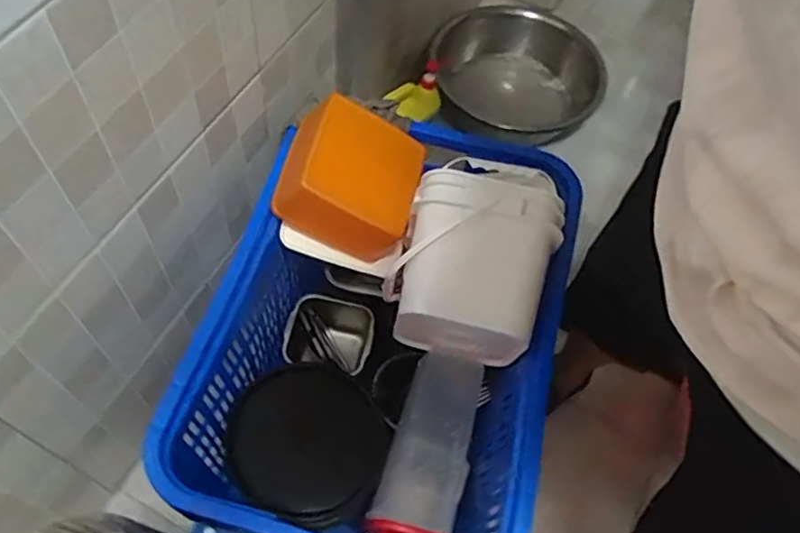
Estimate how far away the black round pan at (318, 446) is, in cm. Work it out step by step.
Opposite edges: (224, 437), (392, 436)
Physical size ≈ 27.3 cm
Apparent size = √((392 − 224)² + (437 − 436)²) = 168 px
Focal length ≈ 630 px
Depth = focal length × physical size / apparent size = 630 × 27.3 / 168 = 102.4 cm
